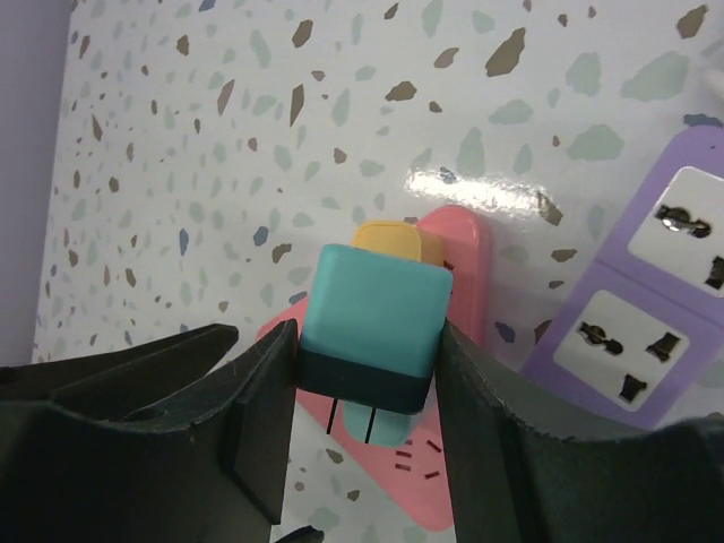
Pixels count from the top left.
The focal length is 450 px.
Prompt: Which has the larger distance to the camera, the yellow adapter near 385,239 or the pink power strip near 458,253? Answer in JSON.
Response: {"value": "pink power strip"}

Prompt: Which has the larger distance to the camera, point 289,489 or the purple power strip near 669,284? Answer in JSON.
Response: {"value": "point 289,489"}

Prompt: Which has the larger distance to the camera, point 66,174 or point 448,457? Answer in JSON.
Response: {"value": "point 66,174"}

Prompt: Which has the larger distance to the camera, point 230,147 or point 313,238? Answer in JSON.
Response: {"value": "point 230,147"}

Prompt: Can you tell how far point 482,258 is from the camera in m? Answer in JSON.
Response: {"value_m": 0.204}

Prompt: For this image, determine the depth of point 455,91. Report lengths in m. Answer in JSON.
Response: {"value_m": 0.229}

